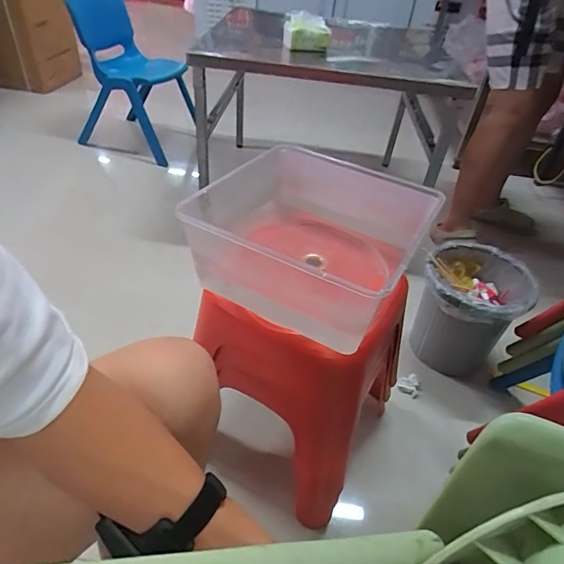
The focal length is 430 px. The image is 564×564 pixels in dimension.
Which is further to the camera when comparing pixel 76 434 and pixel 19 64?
pixel 19 64

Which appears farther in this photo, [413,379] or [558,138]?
[558,138]

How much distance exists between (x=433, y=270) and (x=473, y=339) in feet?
0.746

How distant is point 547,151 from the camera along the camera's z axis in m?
1.966

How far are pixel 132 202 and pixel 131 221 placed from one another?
0.279 feet

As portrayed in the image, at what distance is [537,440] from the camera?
1.142ft

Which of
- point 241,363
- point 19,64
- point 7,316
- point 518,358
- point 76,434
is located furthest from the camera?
point 19,64

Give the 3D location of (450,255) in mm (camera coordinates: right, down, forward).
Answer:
(439, -69, 1123)

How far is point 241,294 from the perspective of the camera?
1.936ft

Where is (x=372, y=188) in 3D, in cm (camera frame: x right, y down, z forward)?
(15.0, -15.5, 71.4)

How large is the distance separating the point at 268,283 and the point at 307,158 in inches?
10.75

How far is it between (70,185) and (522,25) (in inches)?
72.17

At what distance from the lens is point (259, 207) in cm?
78.4

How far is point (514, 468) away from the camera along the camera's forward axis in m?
0.349

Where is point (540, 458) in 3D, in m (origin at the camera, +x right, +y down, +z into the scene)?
(0.207, 0.141, 0.344)

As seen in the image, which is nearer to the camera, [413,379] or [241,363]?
[241,363]

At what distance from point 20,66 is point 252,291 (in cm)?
245.9

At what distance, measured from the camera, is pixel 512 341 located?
103.2 cm

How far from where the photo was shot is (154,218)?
1.794 meters

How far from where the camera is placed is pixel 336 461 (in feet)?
2.206

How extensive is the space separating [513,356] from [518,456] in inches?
30.85

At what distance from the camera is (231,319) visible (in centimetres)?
65.6

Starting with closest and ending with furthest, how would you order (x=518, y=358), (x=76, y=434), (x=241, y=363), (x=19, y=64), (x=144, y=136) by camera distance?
1. (x=76, y=434)
2. (x=241, y=363)
3. (x=518, y=358)
4. (x=144, y=136)
5. (x=19, y=64)
